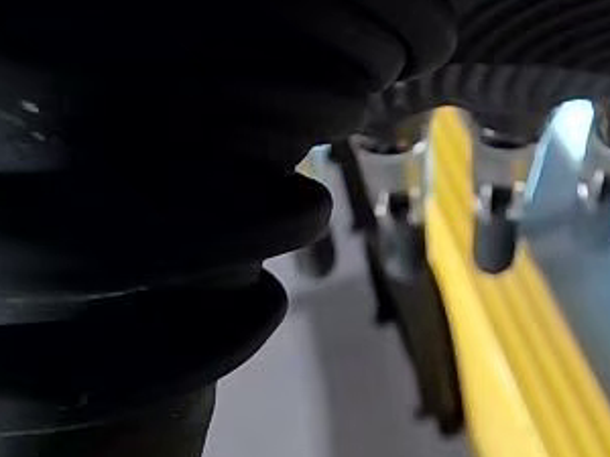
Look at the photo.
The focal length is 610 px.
Query: What is the depth value of the surface at (x=491, y=196)?
A) 0.16 metres B) 0.39 metres C) 0.60 metres D) 0.25 metres
Result: A
Query: Looking at this photo, is the surface at (x=578, y=433) farther from the camera than the surface at (x=369, y=90)?
A) No B) Yes
Result: B
Query: I want the depth gap: how far behind the surface at (x=59, y=135) is the surface at (x=547, y=344)?
A) 0.08 metres B) 0.60 metres C) 0.15 metres D) 0.30 metres
Result: D
Query: Say which is nearer to the lens: the surface at (x=55, y=153) or the surface at (x=472, y=90).
A) the surface at (x=55, y=153) B) the surface at (x=472, y=90)
Result: A
Query: how far away is the surface at (x=369, y=90) from the surface at (x=578, y=433)
A) 0.30 metres B) 0.61 metres C) 0.15 metres
Result: A
